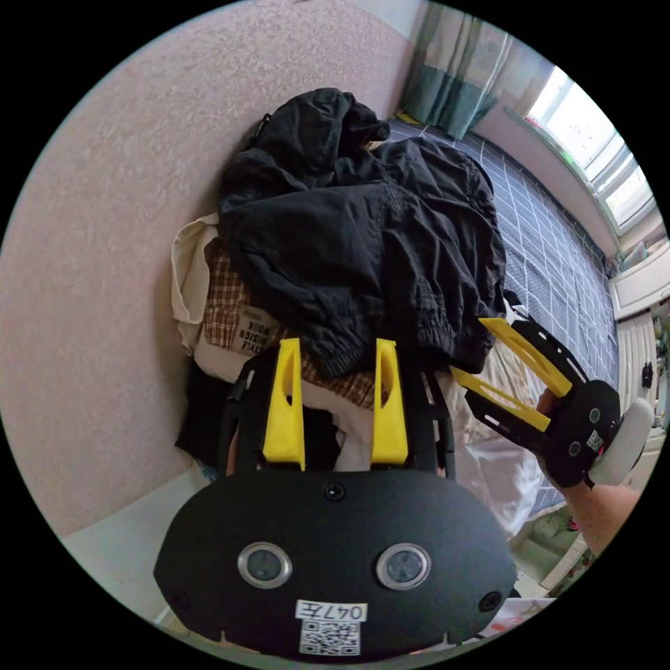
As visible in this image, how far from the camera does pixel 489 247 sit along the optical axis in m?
0.228

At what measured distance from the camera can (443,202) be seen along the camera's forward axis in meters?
0.227

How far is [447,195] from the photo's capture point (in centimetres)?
23.3

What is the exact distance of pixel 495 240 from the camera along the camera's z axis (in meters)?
0.228

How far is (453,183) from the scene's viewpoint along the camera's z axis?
23.2 centimetres

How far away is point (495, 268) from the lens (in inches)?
9.22
